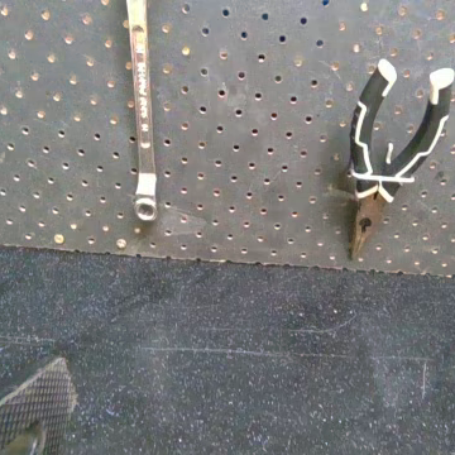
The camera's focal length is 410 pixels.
(1) How far left/right must the TCP travel to sit in line with the wrench near <143, 114>? Answer in a sentence.
Solution: The sideways correction needed to align the end effector with the wrench near <143, 114> is 9.7 centimeters to the left.
(2) What is the remaining forward travel for the fingers to reach the wrench near <143, 114>? Answer in a sentence.
Solution: Looking down the gripper's axis, the fingertips are behind the wrench near <143, 114> by 21.9 centimeters.
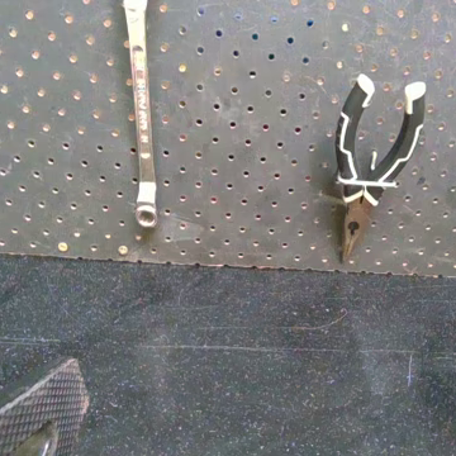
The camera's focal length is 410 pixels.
(3) How far left/right must the TCP travel to sit in line with the wrench near <139, 115>? Answer in a sentence.
Solution: The sideways correction needed to align the end effector with the wrench near <139, 115> is 11.5 centimeters to the left.
(4) What is the remaining forward travel for the fingers to reach the wrench near <139, 115>? Answer in a sentence.
Solution: Looking down the gripper's axis, the fingertips are behind the wrench near <139, 115> by 23.6 centimeters.
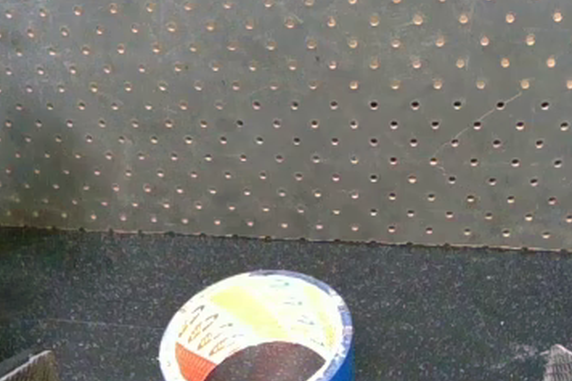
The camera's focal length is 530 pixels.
(5) How far left/right must the TCP travel to sit in line with the blue tape roll near <257, 373>? Answer in a sentence.
Solution: The sideways correction needed to align the end effector with the blue tape roll near <257, 373> is 2.6 centimeters to the left.
(6) What is the remaining forward travel for the fingers to reach the blue tape roll near <257, 373>? Answer in a sentence.
Solution: Looking down the gripper's axis, the fingertips are behind the blue tape roll near <257, 373> by 13.4 centimeters.
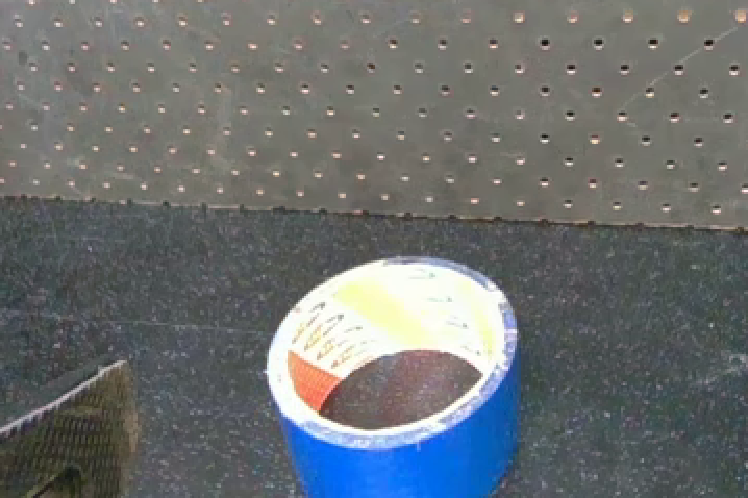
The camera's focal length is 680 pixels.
(7) How far left/right must the TCP travel to sit in line with the blue tape roll near <396, 388>? Answer in a sentence.
Solution: The sideways correction needed to align the end effector with the blue tape roll near <396, 388> is 2.6 centimeters to the left.
(8) What is the remaining forward travel for the fingers to reach the blue tape roll near <396, 388>? Answer in a sentence.
Solution: Looking down the gripper's axis, the fingertips are behind the blue tape roll near <396, 388> by 13.5 centimeters.
